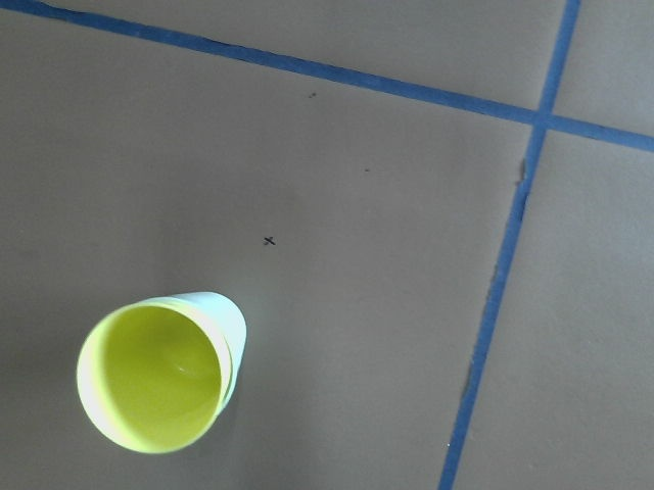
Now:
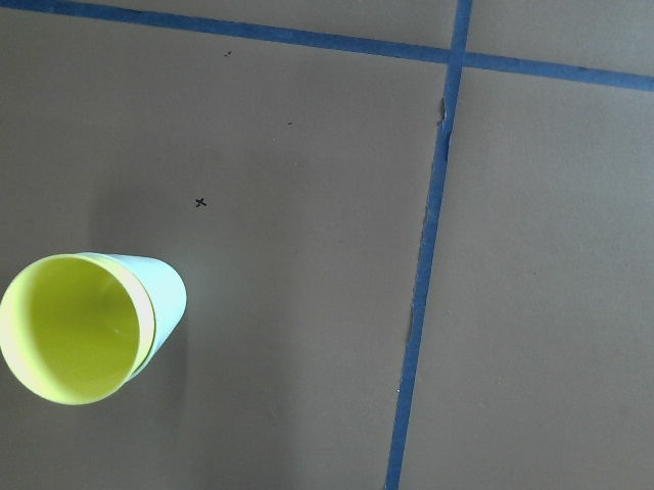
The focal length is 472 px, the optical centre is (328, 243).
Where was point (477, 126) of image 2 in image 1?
[556, 189]
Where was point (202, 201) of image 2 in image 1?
[271, 240]
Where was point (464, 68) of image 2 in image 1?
[548, 131]
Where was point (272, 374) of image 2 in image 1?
[324, 417]
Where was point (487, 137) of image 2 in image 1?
[565, 202]
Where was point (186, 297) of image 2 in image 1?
[246, 333]
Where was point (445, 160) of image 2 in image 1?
[519, 221]
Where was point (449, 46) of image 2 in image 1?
[536, 107]
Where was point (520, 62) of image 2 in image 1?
[605, 130]
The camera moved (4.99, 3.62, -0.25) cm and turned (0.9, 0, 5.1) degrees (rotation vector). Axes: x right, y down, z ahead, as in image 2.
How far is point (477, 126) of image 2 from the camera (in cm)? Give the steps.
Same point in image 1: (556, 189)
Lens distortion: small
With the camera's turn undone = (556, 189) rotated by (-0.9, 0, -5.1) degrees = (550, 176)
Shift in x = 550 - 477 = 73 px
Pixels from centre = 550 - 328 = 222 px
Depth = (focal length * move right - pixels from centre * move ahead) / shift = (472 * 4.99 - 222 * (-0.25)) / 73 = (2355.28 - (-55.5)) / 73 = 2410.78 / 73 = 33.0 cm
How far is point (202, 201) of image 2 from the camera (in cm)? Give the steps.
Same point in image 1: (271, 240)
Lens distortion: small
With the camera's turn undone = (271, 240) rotated by (-0.9, 0, -5.1) degrees = (271, 252)
Shift in x = 271 - 202 = 69 px
Pixels from centre = 271 - 328 = -57 px
Depth = (focal length * move right - pixels from centre * move ahead) / shift = (472 * 4.99 - (-57) * (-0.25)) / 69 = (2355.28 - 14.25) / 69 = 2341.03 / 69 = 33.9 cm
